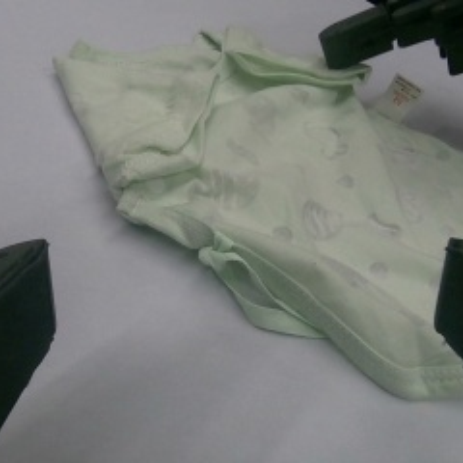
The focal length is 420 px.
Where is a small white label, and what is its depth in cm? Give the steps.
Pixel: (402, 93)
Edges: (387, 89), (408, 110)
Span in pixels = sqrt((408 - 387)^2 + (110 - 89)^2) = 30 px
Actual span ≈ 2.0 cm
Depth = focal length * actual span / span in pixels = 420 * 2.0 / 30 = 28.0 cm
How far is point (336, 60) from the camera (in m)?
0.263
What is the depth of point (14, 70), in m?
0.220
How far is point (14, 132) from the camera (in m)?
0.188
